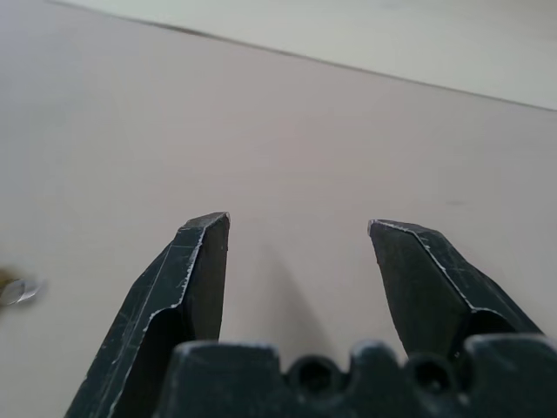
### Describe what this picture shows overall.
Two dark gripper fingers reach out over a plain, pale surface with nothing between them. A small, blurry, shiny object is partly in view at the left edge, and a thin dark line crosses the top with a lighter area beyond it.

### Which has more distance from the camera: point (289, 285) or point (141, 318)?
Point (289, 285)

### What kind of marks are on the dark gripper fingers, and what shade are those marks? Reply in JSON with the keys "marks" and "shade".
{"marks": "scratches and worn edges", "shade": "light"}

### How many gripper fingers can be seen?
Two fingers

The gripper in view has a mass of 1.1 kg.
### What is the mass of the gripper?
The gripper has a mass of 1.1 kg.

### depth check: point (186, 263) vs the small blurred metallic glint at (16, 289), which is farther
The small blurred metallic glint at (16, 289)

